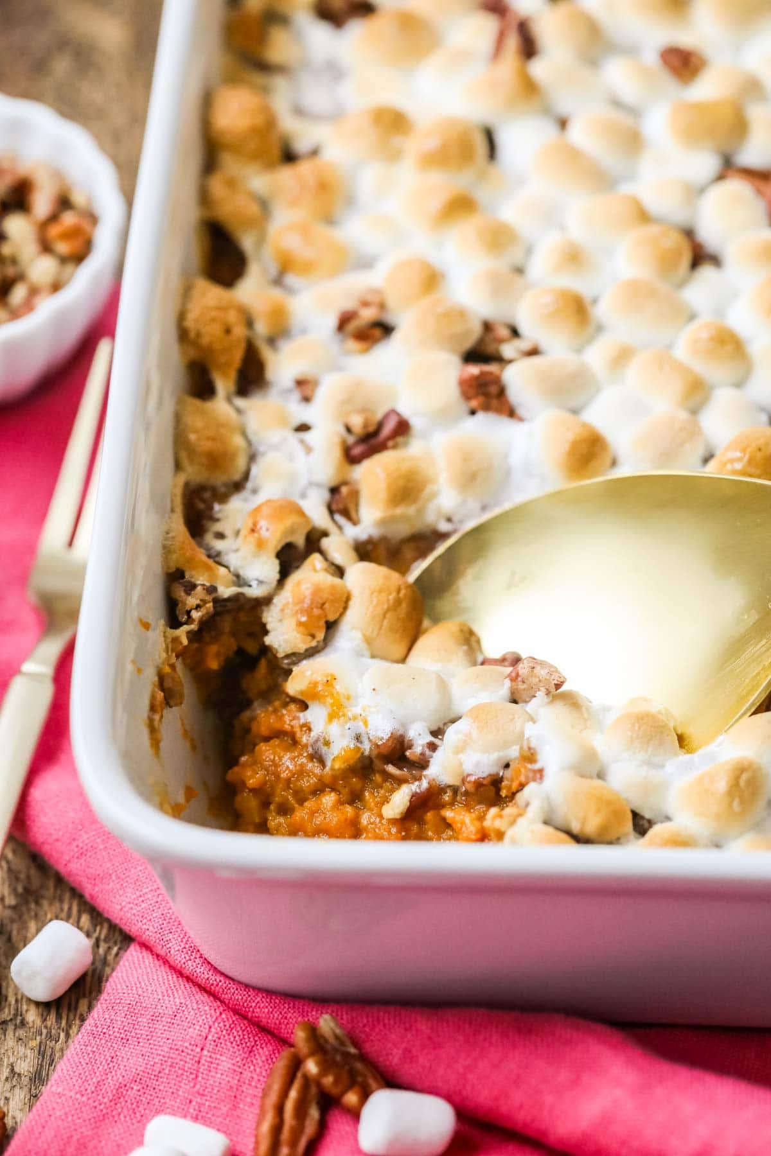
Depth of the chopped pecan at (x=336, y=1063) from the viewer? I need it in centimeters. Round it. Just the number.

29

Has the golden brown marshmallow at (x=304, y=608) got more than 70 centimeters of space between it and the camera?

Nope.

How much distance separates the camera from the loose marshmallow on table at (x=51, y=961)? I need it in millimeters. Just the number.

301

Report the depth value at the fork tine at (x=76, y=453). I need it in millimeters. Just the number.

364

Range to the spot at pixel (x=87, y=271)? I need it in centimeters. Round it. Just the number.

38

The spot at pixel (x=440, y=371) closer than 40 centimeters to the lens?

Yep.

